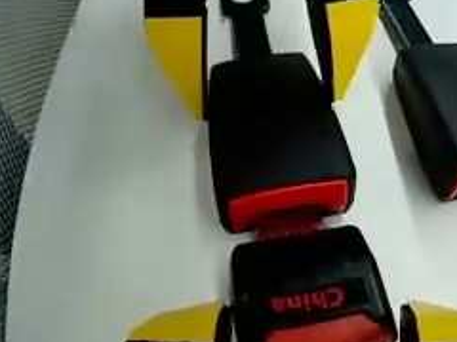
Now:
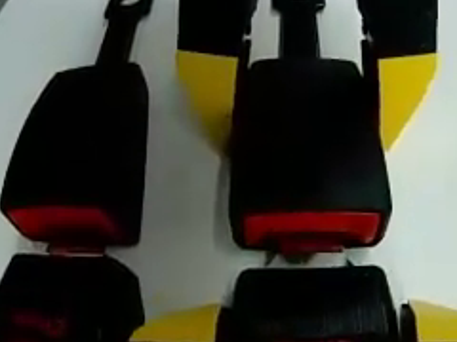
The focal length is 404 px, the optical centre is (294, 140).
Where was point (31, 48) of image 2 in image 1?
[140, 48]
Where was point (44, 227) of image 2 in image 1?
[273, 205]
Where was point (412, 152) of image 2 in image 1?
out of view
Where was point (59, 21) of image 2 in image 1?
hidden
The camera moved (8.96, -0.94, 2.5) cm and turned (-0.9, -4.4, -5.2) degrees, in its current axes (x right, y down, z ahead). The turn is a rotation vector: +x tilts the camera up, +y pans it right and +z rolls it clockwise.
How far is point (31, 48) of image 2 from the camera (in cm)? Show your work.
Match in image 1: (140, 48)
Lens distortion: too large to triangulate
Estimated depth ~ 20.0 cm
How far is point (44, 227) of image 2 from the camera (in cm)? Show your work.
Match in image 1: (273, 205)
Lens distortion: too large to triangulate
Estimated depth ~ 12.1 cm
